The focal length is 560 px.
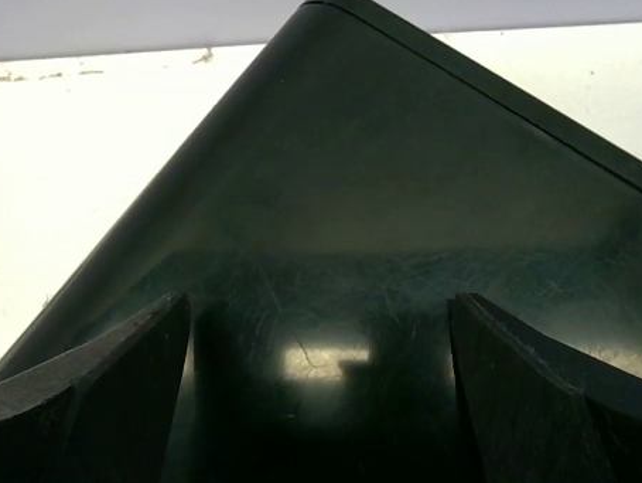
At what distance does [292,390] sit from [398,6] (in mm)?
283

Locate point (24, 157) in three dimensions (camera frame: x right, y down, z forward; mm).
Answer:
(-209, -59, 389)

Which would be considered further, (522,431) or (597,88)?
(597,88)

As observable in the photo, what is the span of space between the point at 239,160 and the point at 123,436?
0.093 metres

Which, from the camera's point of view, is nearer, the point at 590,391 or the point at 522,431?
the point at 590,391

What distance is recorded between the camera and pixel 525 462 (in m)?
0.100

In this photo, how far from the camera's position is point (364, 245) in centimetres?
16.1

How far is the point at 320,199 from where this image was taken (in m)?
0.166

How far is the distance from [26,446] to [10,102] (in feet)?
1.316

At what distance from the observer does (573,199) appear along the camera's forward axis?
157 millimetres

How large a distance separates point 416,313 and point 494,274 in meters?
0.024

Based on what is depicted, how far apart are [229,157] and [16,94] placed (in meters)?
0.311

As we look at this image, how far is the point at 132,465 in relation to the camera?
0.108m

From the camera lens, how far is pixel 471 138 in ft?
0.540

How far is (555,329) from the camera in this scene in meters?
0.150

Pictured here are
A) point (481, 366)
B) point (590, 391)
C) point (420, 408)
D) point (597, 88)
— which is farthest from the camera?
point (597, 88)

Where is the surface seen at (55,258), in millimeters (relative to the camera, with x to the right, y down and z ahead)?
(-176, 11, 369)

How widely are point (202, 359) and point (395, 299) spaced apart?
0.056 m

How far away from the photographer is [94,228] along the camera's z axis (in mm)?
371

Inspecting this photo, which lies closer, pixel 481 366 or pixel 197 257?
pixel 481 366

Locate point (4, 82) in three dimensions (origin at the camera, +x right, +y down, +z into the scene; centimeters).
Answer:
(-23.3, -11.7, 40.6)

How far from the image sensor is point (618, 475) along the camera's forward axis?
6.8cm

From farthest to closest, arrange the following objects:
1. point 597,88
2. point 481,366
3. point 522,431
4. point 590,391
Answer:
1. point 597,88
2. point 481,366
3. point 522,431
4. point 590,391
